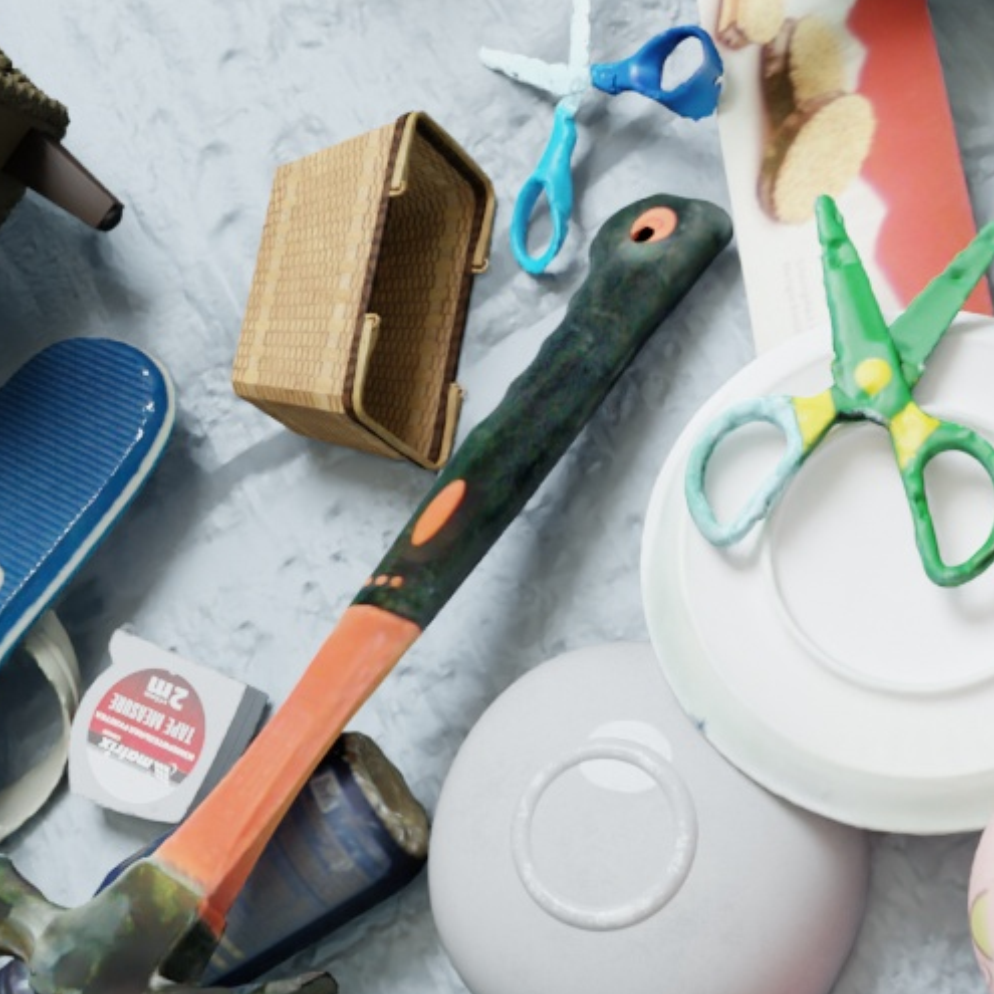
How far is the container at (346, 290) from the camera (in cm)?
64.7
